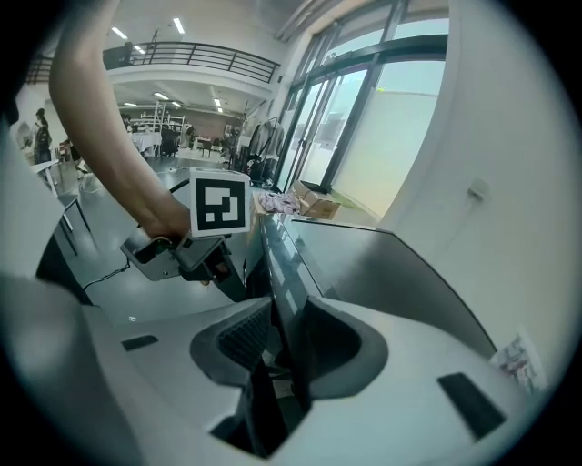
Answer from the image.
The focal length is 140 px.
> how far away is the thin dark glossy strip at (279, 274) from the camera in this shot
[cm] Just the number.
12.6
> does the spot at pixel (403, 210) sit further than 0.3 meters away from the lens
Yes
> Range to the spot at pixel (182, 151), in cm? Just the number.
368.2
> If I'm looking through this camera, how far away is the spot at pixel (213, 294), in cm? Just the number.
93.5
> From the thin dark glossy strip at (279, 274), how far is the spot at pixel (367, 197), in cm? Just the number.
131.1
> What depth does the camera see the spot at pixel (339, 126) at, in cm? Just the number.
135.2
